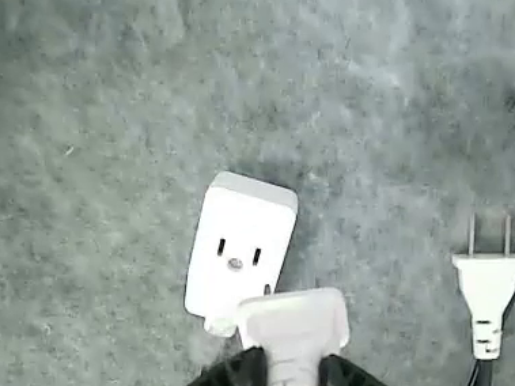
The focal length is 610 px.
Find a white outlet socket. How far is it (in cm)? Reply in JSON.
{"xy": [238, 250], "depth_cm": 20.4}
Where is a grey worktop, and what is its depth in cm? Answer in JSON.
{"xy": [93, 152], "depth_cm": 21.3}
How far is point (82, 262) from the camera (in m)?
0.228
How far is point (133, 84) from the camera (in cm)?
20.4
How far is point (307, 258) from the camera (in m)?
0.226
